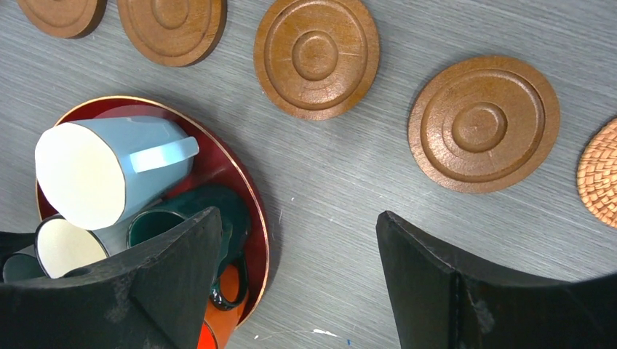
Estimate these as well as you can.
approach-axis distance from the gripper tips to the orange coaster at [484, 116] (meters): 0.115
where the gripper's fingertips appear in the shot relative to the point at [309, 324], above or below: above
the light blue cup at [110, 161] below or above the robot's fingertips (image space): above
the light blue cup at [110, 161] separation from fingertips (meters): 0.155
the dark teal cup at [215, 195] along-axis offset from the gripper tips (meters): 0.097
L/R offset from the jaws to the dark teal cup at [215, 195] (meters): left by 0.082
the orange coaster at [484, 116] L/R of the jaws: right
